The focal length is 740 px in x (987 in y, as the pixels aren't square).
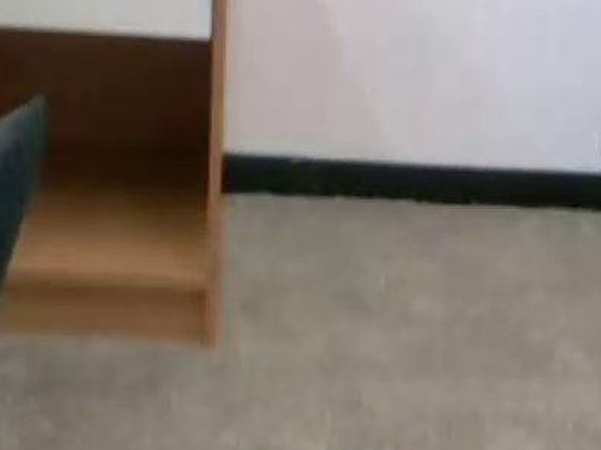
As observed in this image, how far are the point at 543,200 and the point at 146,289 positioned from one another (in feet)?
2.184

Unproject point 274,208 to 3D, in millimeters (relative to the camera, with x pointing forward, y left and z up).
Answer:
(1103, 38, 21)

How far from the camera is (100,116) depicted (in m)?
1.048

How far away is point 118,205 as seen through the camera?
921mm

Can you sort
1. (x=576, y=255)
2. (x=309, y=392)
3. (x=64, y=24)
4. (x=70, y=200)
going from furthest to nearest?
1. (x=576, y=255)
2. (x=70, y=200)
3. (x=309, y=392)
4. (x=64, y=24)

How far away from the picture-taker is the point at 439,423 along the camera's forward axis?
0.792 metres

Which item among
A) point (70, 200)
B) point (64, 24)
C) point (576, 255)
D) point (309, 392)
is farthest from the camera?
point (576, 255)

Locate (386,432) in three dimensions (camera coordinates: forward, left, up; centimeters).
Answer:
(77.6, -8.8, -15.8)

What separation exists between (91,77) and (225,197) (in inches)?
9.40

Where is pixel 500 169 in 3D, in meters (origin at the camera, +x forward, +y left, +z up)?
(1.162, -0.313, 0.067)

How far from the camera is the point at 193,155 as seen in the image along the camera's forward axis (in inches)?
41.15

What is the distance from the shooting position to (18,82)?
3.360 feet

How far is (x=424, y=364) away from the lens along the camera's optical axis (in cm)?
86.3

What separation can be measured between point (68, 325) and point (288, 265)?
0.297 meters

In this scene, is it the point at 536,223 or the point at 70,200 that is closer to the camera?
the point at 70,200

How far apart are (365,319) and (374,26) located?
0.347 metres

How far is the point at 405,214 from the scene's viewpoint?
1.135 meters

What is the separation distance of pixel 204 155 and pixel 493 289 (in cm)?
42.0

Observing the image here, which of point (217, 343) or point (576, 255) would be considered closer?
point (217, 343)

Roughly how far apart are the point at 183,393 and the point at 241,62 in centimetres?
43.0

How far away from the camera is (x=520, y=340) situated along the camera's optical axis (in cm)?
91.7

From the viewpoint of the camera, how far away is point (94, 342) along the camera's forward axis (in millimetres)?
833

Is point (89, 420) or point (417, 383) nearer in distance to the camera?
point (89, 420)
